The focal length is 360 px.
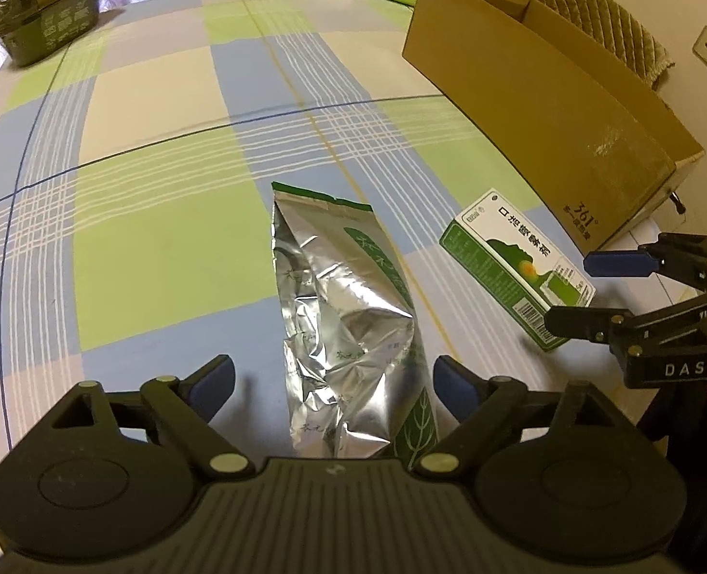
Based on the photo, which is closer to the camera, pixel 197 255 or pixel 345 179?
pixel 197 255

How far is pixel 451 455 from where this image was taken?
0.212ft

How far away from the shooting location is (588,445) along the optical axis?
0.058 meters

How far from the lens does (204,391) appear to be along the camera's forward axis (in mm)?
110

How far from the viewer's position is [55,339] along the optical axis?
16.7 centimetres

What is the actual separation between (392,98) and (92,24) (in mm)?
500

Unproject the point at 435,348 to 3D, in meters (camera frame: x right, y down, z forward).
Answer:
(0.051, 0.038, 0.215)

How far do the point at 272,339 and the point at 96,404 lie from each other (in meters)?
0.129

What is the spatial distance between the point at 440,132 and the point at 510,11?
0.925ft

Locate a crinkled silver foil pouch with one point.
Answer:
(347, 322)

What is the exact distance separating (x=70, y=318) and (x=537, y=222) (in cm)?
37.1

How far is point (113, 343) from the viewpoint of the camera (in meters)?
0.177

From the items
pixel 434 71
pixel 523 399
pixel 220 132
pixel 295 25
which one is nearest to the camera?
pixel 523 399

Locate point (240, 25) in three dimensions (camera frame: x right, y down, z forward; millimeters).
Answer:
(-149, -355, 375)

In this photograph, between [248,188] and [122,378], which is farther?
[248,188]

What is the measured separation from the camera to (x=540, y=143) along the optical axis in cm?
27.8

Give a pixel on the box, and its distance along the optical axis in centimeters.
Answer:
(516, 264), 22.0 centimeters

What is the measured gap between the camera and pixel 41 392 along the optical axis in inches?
5.87

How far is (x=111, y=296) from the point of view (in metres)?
0.189
